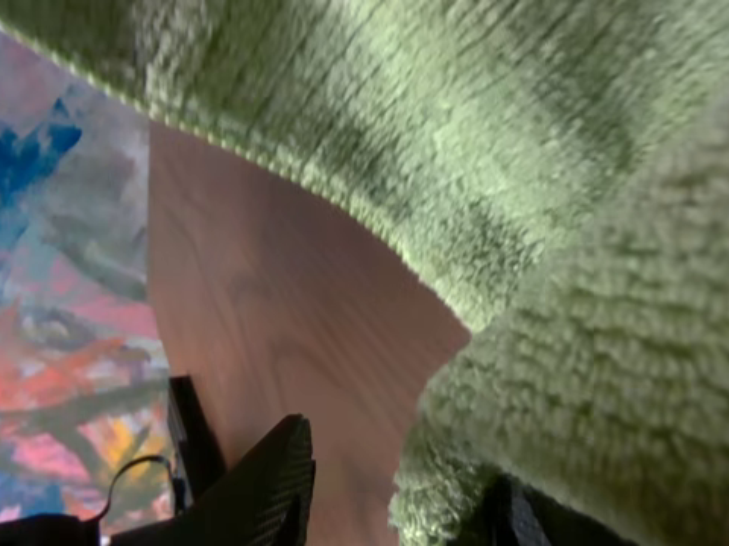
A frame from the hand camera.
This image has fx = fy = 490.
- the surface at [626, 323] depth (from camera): 5.9 cm.
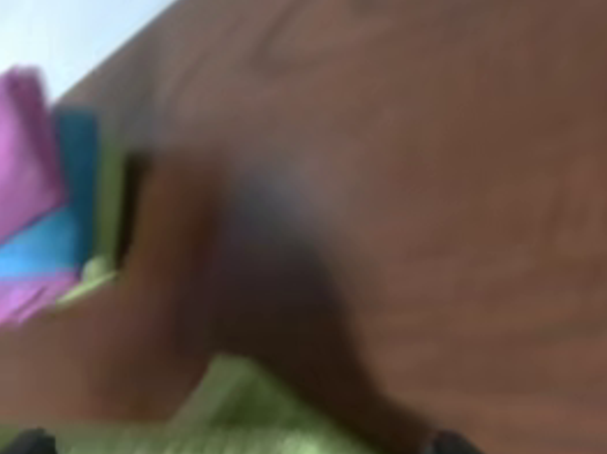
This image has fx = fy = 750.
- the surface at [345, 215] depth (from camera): 37.0 cm.
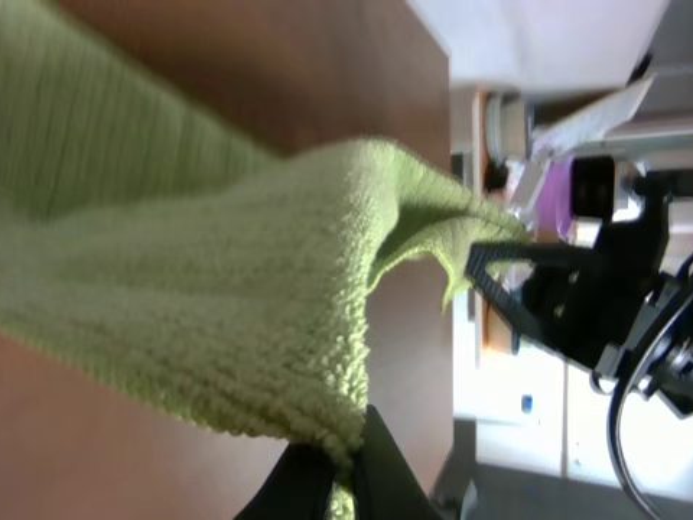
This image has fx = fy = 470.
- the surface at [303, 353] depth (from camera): 9.3 cm.
